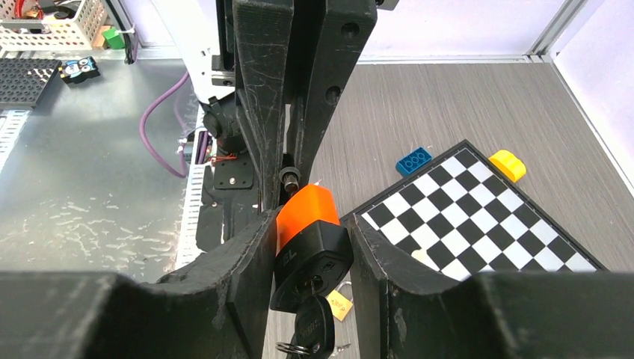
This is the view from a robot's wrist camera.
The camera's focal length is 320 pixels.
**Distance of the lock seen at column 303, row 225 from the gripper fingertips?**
0.6 in from the fingertips.

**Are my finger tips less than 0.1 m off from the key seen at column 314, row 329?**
yes

